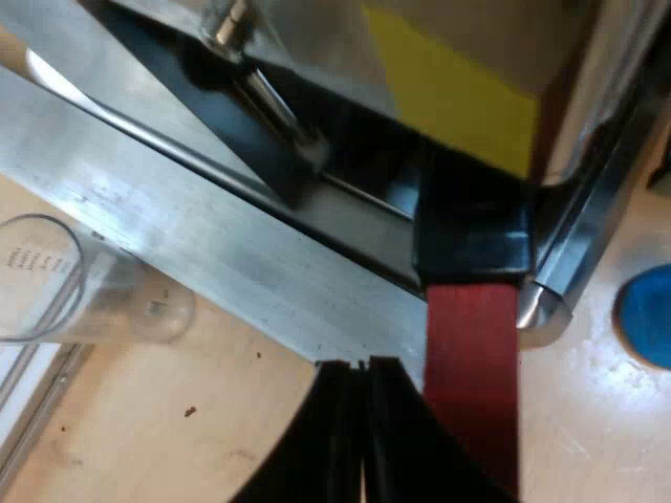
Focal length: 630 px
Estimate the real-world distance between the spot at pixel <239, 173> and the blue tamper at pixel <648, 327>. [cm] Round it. 21 cm
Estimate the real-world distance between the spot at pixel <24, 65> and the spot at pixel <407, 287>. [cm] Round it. 25 cm
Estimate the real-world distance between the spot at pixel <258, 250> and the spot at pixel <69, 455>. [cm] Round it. 17 cm
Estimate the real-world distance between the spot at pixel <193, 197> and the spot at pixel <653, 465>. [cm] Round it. 25 cm
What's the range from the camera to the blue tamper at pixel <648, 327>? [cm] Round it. 30 cm
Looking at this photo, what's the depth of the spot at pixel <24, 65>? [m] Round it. 0.36 m
